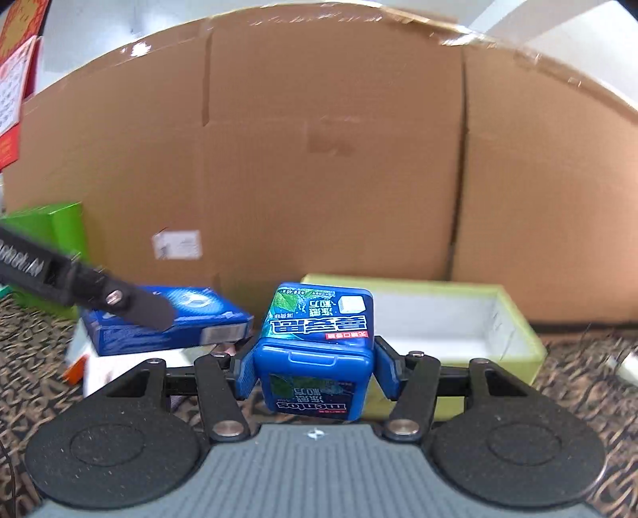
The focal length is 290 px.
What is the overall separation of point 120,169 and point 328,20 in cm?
37.8

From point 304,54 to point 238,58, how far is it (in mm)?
87

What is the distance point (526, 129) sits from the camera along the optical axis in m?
0.30

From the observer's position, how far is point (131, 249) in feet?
1.40

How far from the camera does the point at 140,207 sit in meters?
0.40

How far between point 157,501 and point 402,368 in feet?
0.27

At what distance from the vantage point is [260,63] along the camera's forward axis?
31.1 centimetres

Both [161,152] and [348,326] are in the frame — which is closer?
[348,326]

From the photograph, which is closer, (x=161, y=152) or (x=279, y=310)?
(x=279, y=310)

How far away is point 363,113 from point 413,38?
13.4 centimetres

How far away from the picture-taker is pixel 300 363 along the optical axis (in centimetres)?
10.6

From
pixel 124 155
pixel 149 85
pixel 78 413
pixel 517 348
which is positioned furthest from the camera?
pixel 124 155

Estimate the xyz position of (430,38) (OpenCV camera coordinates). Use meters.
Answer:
(0.152, -0.303, 0.278)

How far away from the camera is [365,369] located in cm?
10.4

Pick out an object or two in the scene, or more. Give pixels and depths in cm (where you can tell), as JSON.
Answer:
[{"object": "open green tray", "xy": [522, 339], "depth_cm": 26.7}, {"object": "patterned bench", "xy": [578, 383]}, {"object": "blue mint tub", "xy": [317, 347], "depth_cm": 10.9}]

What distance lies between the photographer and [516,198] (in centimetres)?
33.9

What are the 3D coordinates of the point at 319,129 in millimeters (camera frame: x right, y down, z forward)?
(6, -174, 342)

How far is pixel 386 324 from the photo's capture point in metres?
0.41
